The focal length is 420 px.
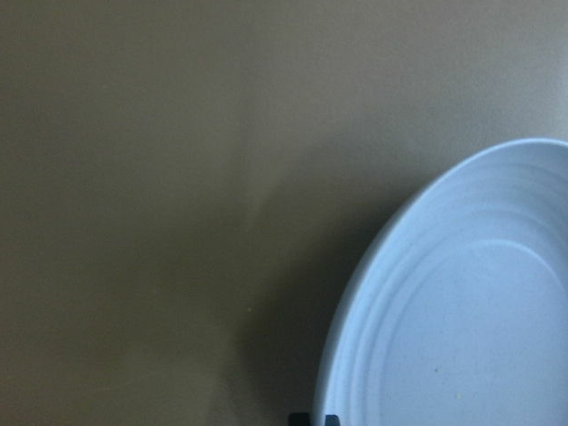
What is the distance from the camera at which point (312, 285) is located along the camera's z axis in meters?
0.170

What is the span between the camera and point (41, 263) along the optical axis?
0.139 meters

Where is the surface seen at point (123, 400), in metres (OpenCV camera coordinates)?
(-0.057, 0.067, 0.149)

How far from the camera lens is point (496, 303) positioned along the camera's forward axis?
20.0 cm

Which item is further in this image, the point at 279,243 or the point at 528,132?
the point at 528,132

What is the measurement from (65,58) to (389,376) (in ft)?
0.567

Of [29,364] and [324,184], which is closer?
[29,364]

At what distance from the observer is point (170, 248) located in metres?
0.152

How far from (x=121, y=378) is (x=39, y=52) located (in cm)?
11.4

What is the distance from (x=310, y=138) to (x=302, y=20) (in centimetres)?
4.6

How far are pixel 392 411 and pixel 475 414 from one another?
0.050 m

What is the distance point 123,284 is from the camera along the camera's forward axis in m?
0.148

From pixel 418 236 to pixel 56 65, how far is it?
0.148 meters

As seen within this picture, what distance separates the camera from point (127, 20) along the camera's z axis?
145 mm

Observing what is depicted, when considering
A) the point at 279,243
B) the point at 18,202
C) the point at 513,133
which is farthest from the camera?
the point at 513,133

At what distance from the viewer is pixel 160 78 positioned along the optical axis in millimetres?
149

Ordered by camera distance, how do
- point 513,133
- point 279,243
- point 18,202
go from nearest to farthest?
1. point 18,202
2. point 279,243
3. point 513,133

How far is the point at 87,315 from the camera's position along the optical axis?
0.144 meters

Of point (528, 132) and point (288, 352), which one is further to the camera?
point (528, 132)

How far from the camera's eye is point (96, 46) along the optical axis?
0.142 m

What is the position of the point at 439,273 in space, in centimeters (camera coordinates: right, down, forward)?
(6.8, 2.7, 18.4)

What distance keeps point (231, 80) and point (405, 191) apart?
86 mm

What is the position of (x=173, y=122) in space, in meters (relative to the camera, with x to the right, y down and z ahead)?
(-0.040, -0.032, 0.151)
